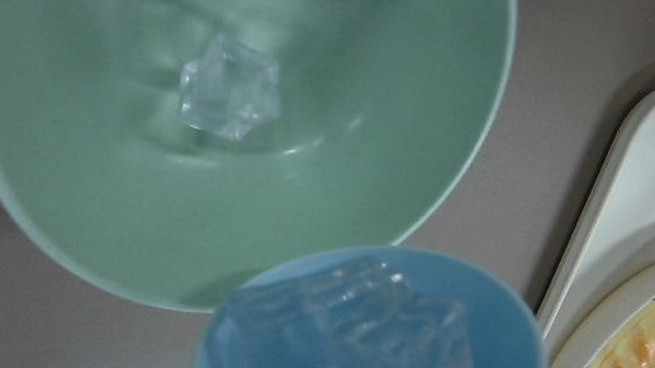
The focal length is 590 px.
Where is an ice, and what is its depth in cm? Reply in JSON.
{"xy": [229, 86], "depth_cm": 19.7}
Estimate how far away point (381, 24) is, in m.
0.194
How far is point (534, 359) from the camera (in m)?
0.154
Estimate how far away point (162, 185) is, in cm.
19.2
